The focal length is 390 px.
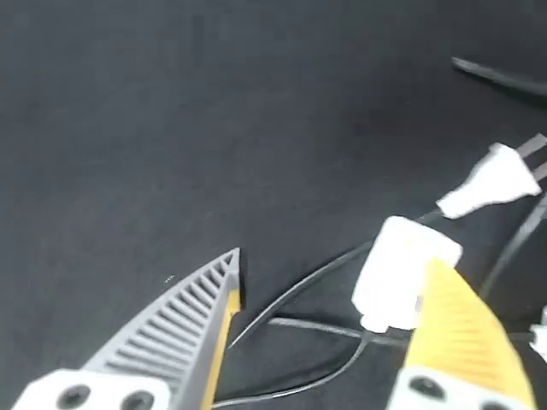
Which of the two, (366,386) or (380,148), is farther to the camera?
(366,386)

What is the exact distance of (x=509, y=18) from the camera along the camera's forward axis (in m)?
0.166

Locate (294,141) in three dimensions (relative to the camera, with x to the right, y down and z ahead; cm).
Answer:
(1.4, -2.8, 18.6)

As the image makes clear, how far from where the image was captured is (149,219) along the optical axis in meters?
0.202

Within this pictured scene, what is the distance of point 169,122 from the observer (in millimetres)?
190

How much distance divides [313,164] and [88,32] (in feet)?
0.404

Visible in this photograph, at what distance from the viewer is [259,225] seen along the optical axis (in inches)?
7.75

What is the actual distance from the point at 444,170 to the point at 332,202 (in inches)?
2.13

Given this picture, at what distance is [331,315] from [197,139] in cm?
11.4

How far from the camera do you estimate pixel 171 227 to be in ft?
0.662

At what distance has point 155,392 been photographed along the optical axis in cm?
7.2

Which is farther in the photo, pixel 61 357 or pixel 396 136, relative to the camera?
pixel 61 357

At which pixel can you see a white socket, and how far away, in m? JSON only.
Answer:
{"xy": [397, 272], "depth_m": 0.182}

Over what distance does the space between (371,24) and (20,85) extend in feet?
0.557

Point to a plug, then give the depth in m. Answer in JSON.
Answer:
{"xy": [495, 176], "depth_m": 0.172}

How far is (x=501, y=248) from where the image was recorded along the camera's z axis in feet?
0.620

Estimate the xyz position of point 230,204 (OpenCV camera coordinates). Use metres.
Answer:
(-0.017, 0.002, 0.196)

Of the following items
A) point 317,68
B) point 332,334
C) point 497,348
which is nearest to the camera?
point 497,348

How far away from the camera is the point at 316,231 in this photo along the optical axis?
0.195 m
